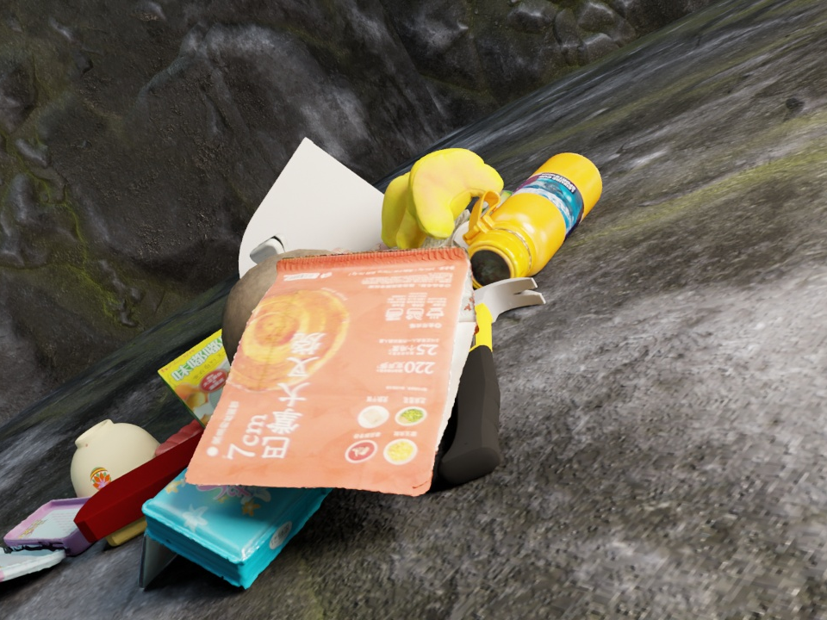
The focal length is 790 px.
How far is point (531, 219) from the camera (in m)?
0.803
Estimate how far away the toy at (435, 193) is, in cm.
93.9
